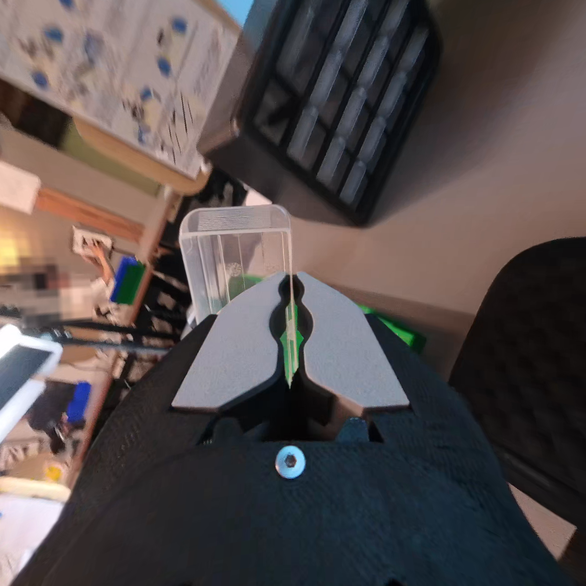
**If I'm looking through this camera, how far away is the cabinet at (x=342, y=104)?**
I'd say 0.287 m.

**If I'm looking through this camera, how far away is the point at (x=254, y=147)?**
I'd say 0.243 m.

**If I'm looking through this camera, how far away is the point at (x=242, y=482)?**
I'd say 0.047 m.

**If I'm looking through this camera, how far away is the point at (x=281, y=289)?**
I'd say 0.112 m.

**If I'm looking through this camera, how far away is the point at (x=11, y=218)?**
I'd say 4.199 m.

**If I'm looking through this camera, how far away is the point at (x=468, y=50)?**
I'd say 0.312 m.

